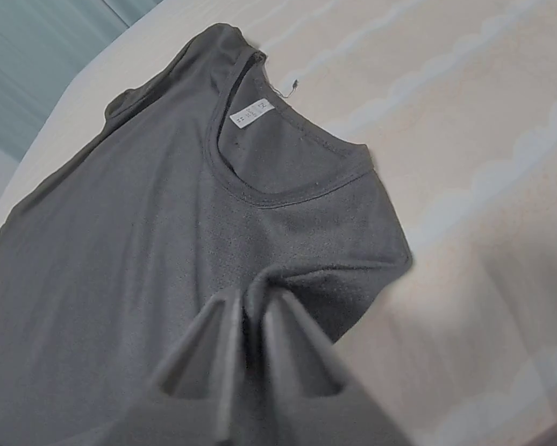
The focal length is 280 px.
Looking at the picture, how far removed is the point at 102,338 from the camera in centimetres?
16.8

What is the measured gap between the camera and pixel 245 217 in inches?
6.42

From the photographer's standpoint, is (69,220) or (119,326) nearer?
(119,326)

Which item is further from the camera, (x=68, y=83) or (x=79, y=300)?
(x=68, y=83)

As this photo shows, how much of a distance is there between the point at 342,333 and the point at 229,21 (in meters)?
0.400

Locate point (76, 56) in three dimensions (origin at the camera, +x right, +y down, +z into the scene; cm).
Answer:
(-121.9, -93.9, 119.6)

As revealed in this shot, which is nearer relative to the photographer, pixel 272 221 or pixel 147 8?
pixel 272 221

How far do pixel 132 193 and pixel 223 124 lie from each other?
0.354 feet

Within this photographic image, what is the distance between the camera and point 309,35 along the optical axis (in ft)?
0.716

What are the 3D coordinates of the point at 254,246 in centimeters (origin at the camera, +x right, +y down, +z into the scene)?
(-1.3, 1.3, 15.2)

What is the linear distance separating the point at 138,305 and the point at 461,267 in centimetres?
17.6

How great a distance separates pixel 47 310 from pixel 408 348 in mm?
277

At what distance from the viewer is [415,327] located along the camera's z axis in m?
0.108

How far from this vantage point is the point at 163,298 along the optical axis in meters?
0.159

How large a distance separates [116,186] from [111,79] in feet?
1.530

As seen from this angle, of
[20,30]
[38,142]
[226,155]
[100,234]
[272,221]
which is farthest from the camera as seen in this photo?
[20,30]

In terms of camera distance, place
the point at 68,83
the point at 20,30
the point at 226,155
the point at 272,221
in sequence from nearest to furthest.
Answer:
the point at 272,221
the point at 226,155
the point at 20,30
the point at 68,83

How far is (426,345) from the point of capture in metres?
0.104

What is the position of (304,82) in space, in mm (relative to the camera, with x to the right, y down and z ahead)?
(22, -105, 194)

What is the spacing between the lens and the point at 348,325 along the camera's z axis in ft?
0.377

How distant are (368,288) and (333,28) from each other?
21.7 cm

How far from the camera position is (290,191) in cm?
15.7

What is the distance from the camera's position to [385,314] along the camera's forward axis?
116mm
